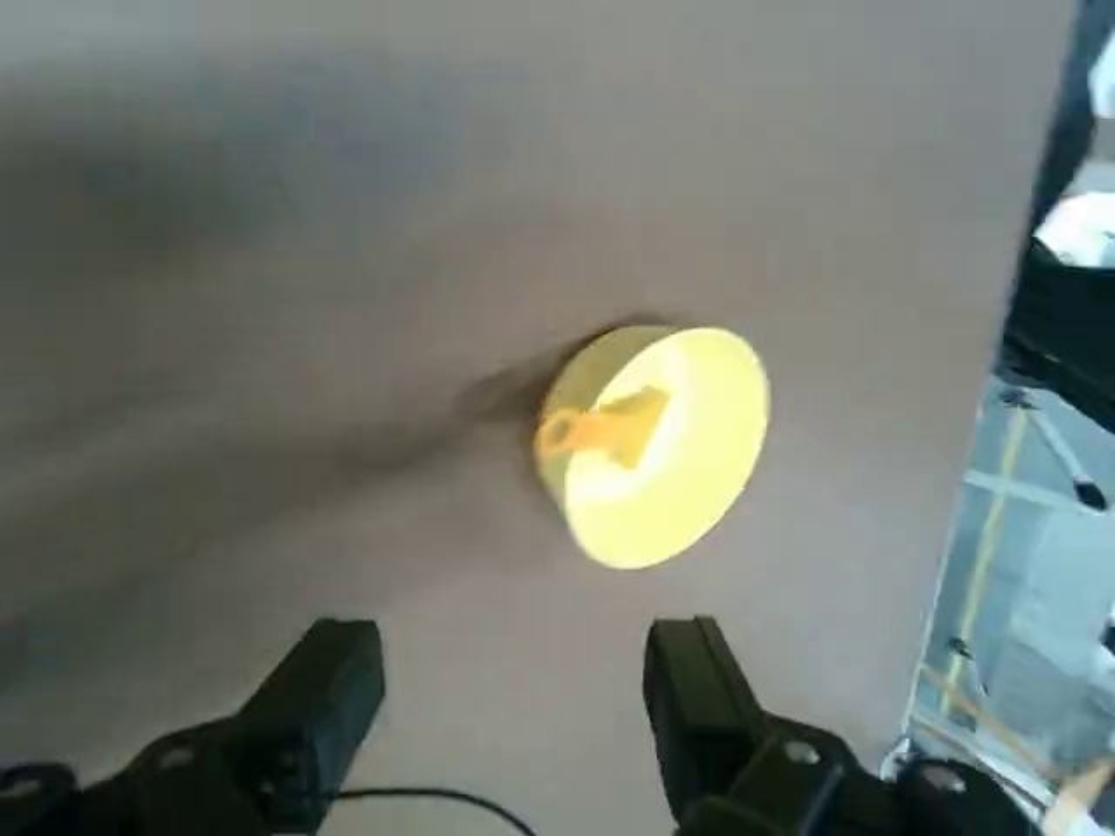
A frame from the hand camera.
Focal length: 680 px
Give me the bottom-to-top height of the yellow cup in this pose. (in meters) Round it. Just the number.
0.04
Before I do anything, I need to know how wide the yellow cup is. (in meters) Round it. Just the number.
0.11
